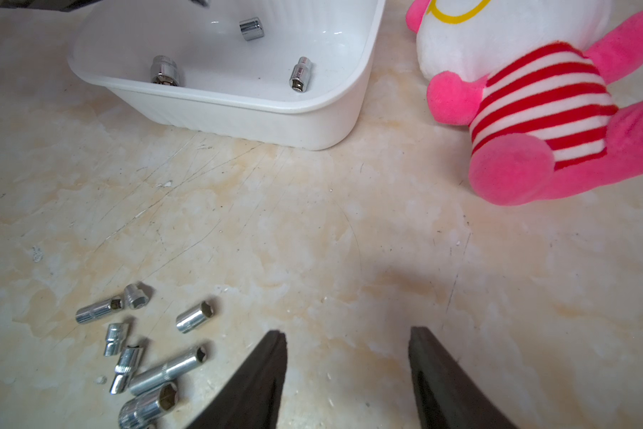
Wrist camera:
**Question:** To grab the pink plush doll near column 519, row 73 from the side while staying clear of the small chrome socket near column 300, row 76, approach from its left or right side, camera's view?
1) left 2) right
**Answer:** 2)

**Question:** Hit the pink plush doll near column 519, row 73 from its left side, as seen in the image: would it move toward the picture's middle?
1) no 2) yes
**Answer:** 1)

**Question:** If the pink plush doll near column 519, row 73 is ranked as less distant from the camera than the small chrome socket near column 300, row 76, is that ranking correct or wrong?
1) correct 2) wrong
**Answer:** 1)

